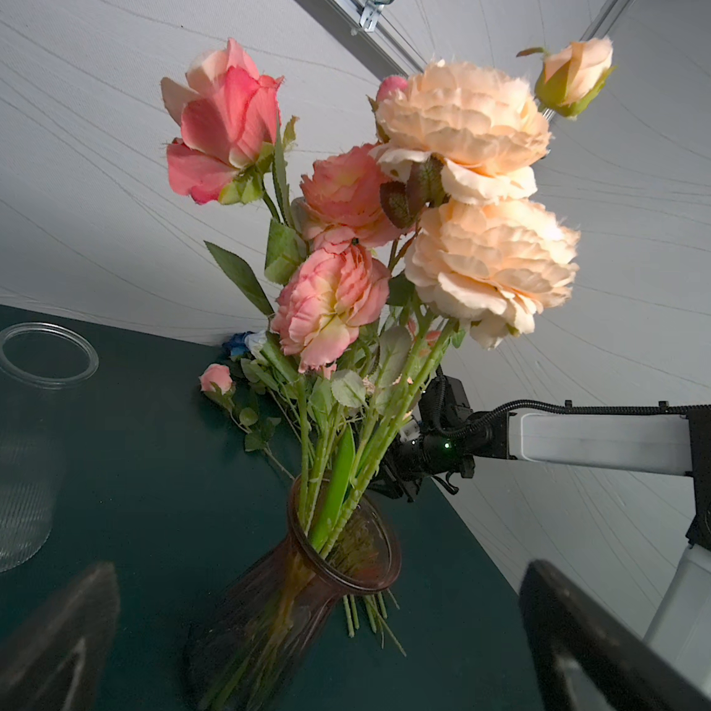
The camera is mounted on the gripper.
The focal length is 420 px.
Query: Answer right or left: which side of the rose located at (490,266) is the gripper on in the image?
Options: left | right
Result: left
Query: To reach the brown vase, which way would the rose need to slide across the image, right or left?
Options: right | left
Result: left
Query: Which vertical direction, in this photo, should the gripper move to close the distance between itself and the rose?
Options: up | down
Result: up
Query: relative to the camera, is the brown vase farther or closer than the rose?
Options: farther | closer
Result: farther
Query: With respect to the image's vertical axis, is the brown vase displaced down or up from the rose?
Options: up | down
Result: down
